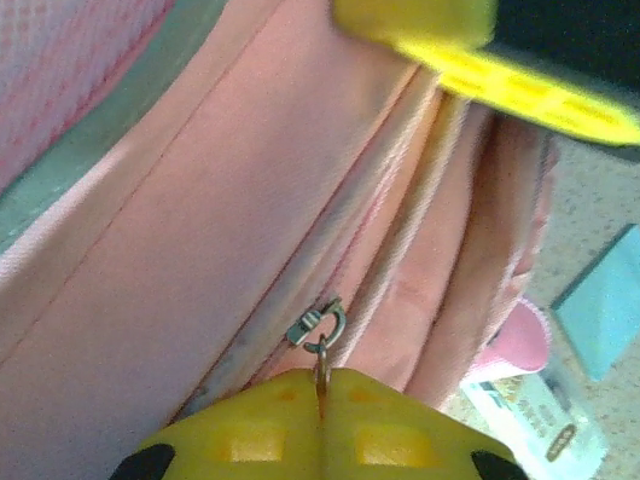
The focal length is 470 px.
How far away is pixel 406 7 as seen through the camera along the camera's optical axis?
7.7 cm

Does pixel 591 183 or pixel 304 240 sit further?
pixel 591 183

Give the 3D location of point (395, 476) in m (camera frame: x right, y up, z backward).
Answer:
(0.009, -0.029, -0.059)

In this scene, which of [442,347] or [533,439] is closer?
[442,347]

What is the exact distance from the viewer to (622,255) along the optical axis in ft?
0.861

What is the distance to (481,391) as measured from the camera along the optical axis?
0.213 m

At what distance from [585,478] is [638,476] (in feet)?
0.212

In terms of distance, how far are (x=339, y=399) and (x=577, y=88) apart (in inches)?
2.34

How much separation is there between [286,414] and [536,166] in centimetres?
9.0

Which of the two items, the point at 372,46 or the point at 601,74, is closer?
the point at 601,74

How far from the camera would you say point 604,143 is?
93mm

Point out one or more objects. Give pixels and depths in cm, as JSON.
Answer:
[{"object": "whitish tube", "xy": [533, 414], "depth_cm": 22.0}]

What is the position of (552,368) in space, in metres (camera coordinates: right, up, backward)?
(0.122, -0.067, -0.248)

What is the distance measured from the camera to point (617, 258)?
0.857 feet

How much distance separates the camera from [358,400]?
7.9 centimetres

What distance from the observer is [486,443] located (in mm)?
65

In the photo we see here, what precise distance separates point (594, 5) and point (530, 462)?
224mm

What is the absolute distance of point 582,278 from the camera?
253 millimetres
